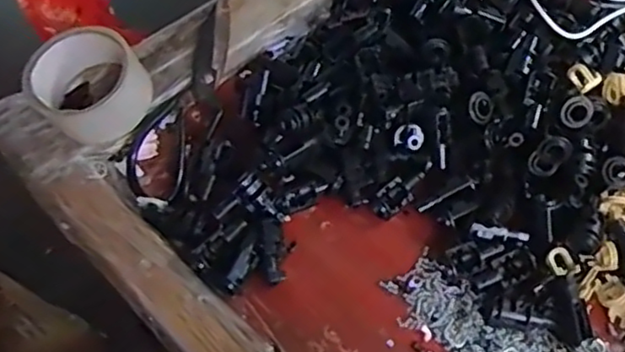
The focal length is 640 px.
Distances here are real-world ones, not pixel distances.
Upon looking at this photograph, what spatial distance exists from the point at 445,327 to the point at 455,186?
118 millimetres

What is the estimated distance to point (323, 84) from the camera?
1.873ft

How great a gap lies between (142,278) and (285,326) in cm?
11.6

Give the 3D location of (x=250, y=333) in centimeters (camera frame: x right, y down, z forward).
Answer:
(-4.6, 11.9, 49.3)

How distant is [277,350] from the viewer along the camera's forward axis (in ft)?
1.617

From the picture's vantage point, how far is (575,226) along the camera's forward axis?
1.704 ft

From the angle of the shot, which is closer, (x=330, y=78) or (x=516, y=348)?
(x=516, y=348)

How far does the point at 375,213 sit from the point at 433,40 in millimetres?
165

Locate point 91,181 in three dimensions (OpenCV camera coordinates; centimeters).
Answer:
(-18.6, 0.4, 55.0)

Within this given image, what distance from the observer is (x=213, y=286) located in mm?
515

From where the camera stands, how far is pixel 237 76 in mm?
623

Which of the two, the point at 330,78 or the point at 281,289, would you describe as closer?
the point at 281,289

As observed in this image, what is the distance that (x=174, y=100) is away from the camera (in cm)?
57.9

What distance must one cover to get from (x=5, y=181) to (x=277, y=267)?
47.12 inches

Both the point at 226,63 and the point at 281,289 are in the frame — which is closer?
the point at 281,289

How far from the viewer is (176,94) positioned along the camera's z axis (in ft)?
1.907

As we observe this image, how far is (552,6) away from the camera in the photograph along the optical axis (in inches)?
22.62

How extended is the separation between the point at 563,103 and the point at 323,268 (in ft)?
0.795

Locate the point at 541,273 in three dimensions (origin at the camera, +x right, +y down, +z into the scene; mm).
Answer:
(184, 78, 503)

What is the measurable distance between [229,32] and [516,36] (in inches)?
10.45

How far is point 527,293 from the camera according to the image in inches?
19.57
